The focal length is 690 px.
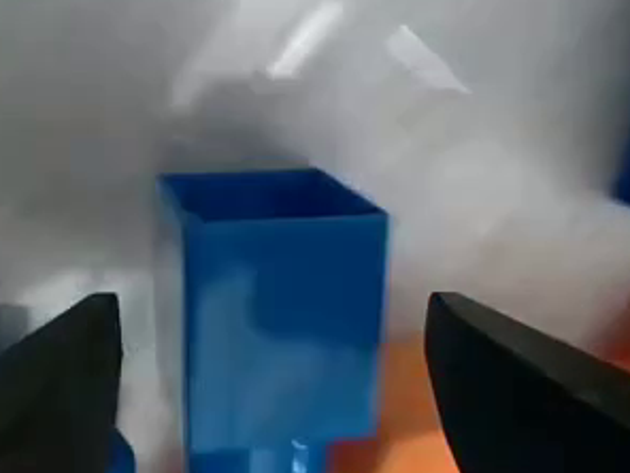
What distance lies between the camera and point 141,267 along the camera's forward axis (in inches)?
5.06

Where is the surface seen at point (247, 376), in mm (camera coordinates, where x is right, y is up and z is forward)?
(-11, -22, 108)

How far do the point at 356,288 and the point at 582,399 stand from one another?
1.60 inches

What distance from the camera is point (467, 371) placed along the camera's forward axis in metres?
0.10

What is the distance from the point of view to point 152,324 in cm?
13.3

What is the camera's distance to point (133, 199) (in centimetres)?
12.4

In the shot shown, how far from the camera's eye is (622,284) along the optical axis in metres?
0.17

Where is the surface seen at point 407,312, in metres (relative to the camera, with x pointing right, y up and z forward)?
(0.019, -0.016, 0.152)

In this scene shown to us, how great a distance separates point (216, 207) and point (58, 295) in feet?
0.12

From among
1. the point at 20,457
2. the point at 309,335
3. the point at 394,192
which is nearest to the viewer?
the point at 20,457

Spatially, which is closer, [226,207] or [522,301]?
[226,207]

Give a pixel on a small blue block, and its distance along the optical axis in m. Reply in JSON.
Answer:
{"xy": [275, 390], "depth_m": 0.110}

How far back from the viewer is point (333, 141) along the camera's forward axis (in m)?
0.14

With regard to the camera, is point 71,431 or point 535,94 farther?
point 535,94

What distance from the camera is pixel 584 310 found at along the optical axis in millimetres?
167

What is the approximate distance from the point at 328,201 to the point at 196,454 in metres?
0.05

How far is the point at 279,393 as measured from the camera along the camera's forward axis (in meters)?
0.11
